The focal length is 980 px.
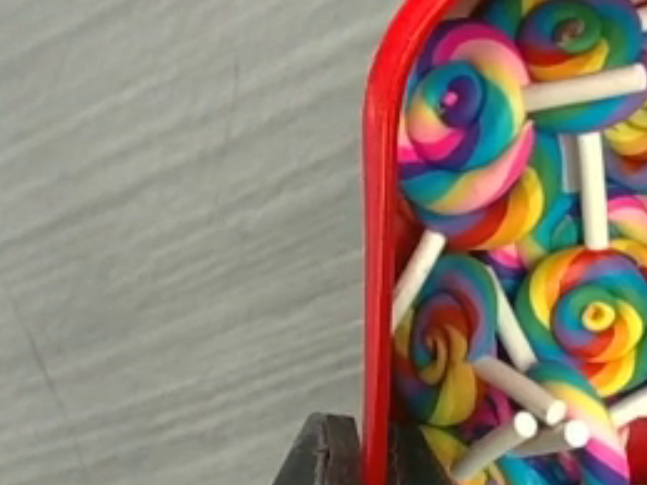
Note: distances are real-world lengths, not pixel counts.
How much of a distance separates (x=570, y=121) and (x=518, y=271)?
26 millimetres

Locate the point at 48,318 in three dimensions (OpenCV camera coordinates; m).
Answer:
(-0.082, 0.023, 0.300)

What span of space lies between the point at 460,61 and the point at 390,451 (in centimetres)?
6.9

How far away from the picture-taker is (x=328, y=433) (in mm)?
135

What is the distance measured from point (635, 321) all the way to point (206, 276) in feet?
0.479

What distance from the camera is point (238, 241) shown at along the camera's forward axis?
27.7 centimetres

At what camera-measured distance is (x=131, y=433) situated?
28.4 cm

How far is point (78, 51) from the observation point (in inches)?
12.05

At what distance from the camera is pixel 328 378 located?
0.262 meters

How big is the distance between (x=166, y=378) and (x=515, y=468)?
142 millimetres

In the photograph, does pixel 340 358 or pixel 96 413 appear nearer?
pixel 340 358

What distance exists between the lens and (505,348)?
0.164 m

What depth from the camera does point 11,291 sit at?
12.09 inches

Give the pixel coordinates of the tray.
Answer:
[383, 173]

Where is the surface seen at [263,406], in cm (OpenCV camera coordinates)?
(-1.6, 4.5, 26.9)

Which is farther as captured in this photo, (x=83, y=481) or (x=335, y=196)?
(x=83, y=481)

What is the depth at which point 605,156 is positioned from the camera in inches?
6.53

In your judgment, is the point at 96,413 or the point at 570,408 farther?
the point at 96,413
